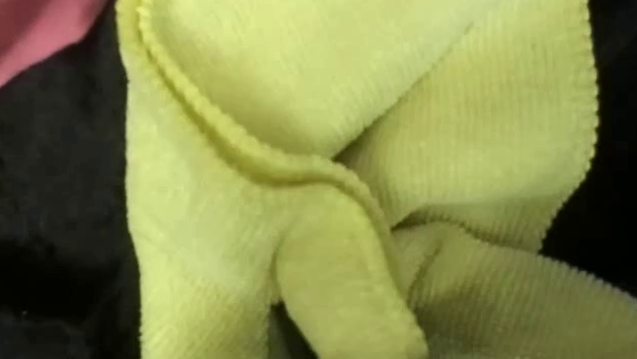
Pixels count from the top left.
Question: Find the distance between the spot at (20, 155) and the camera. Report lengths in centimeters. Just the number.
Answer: 18.7

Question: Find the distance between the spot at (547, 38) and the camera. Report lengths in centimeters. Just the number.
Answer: 15.3

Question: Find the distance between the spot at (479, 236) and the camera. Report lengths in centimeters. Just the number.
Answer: 16.2

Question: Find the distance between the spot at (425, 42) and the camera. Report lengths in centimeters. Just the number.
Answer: 14.8

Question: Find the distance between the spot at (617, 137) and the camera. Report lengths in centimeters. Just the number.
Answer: 17.9

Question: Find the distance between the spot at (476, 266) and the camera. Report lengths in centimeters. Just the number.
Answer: 15.5

